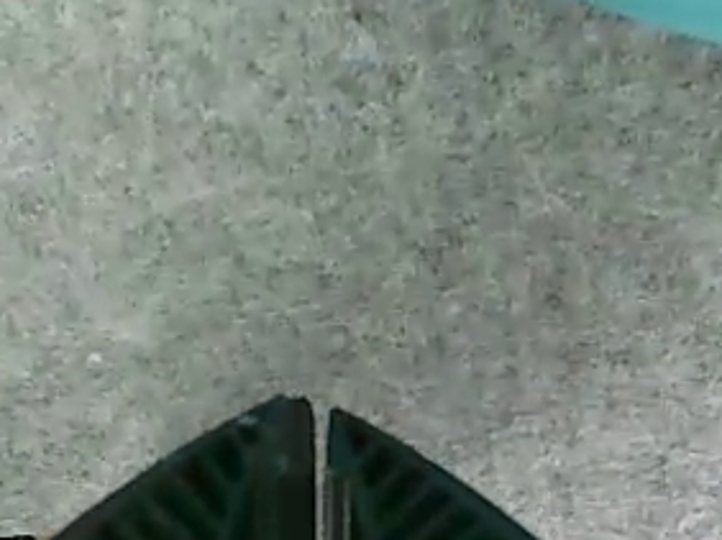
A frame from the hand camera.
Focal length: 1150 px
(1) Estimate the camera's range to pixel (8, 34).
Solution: Around 19.4 cm.
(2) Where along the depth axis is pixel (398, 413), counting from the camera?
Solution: Around 22.9 cm.
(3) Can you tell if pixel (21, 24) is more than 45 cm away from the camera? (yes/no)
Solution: No.
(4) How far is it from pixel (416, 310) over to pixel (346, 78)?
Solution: Around 4.8 cm.
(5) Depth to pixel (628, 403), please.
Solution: Around 22.3 cm.
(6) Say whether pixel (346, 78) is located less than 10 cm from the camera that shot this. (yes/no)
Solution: No.
